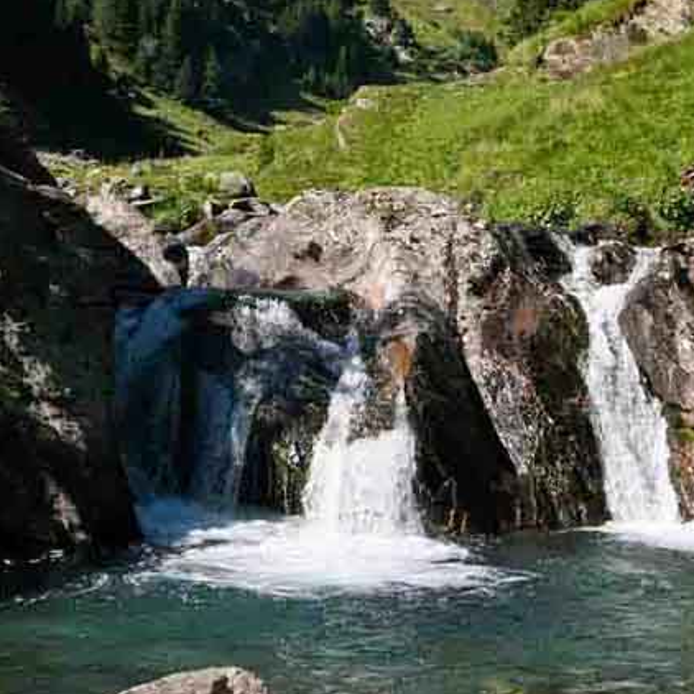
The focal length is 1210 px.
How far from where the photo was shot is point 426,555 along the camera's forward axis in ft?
75.3

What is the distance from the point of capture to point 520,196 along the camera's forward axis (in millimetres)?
41122

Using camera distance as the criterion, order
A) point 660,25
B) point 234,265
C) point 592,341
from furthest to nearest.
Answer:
point 660,25 > point 234,265 > point 592,341

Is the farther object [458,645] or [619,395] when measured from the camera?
[619,395]

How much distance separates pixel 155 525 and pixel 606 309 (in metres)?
12.6

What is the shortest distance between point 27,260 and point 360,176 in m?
28.4

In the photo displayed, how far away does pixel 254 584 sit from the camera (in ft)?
65.9

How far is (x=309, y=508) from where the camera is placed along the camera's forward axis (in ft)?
84.5

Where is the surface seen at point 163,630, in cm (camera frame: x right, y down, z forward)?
(-259, 400, 1710)

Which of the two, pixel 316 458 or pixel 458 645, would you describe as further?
pixel 316 458

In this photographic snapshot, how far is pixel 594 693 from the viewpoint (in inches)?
567

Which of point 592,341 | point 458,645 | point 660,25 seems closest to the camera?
point 458,645

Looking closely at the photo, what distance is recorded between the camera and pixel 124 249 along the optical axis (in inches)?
1130

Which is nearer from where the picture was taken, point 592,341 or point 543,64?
point 592,341

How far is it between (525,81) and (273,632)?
4120cm

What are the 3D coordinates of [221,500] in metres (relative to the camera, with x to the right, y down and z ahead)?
(-2.75, 3.36, 26.42)

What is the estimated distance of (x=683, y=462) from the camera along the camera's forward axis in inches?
1066

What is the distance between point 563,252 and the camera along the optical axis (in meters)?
31.9

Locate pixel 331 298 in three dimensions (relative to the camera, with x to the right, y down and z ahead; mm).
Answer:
(-380, -1182, 29350)

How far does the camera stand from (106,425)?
23352 millimetres

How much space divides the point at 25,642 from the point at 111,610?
195 cm

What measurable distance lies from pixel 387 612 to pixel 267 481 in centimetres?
832

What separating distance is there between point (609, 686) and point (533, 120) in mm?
36506
